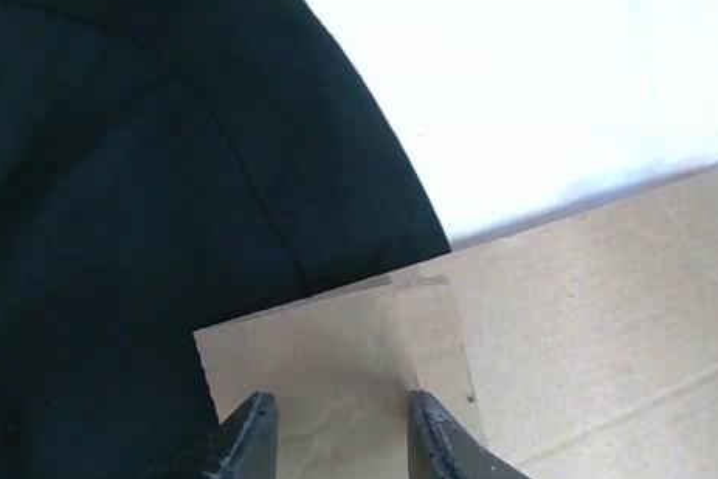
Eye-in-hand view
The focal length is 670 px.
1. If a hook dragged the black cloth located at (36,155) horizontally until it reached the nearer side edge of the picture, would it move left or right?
Left
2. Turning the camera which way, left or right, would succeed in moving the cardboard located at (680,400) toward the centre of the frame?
Right
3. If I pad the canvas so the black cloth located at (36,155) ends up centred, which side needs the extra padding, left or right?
Left
